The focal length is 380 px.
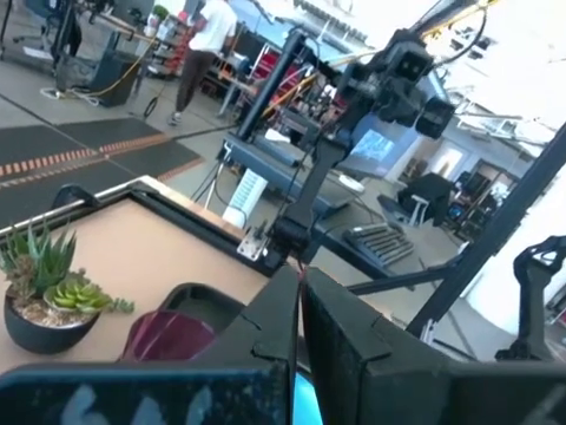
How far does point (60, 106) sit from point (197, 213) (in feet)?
12.54

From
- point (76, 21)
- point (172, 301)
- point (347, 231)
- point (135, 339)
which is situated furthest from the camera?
point (76, 21)

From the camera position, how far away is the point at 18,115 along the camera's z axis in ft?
10.77

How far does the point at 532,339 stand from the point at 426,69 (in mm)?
683

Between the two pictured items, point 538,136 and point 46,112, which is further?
point 538,136

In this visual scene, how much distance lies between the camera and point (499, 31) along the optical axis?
4.98m

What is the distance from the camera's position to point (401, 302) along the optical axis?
1185 mm

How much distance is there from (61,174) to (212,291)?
8.655ft

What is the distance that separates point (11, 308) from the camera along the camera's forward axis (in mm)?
401

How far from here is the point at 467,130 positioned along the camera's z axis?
5157 mm

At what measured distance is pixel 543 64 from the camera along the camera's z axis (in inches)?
191.74

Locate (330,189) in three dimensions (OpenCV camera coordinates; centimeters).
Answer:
(20.8, -10.1, 170.5)

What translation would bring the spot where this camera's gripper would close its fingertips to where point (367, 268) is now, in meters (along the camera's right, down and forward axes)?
(0.289, 0.176, 1.244)

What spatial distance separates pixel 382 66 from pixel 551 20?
547.2 cm

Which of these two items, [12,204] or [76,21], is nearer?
[12,204]

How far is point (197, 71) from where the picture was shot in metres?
5.25

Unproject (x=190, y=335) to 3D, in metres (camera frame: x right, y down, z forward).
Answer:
(-0.094, 0.124, 0.380)

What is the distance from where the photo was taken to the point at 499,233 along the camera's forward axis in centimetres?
86.2

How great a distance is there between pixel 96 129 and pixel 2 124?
1.00m

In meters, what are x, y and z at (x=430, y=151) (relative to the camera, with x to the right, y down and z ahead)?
(1.942, -0.798, 5.123)

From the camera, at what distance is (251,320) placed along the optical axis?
0.07 meters

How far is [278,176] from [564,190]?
409.9 cm

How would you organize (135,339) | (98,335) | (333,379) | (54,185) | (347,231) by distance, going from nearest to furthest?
(333,379) → (135,339) → (98,335) → (347,231) → (54,185)

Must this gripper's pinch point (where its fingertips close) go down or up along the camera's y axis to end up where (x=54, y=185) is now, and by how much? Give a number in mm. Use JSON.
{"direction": "up", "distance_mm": 207}

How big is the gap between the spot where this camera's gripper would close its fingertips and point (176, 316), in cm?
29.7

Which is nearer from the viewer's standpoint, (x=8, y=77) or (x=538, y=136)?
(x=8, y=77)

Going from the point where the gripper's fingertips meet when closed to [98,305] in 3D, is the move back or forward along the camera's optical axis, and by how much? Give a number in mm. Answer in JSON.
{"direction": "forward", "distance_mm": 334}
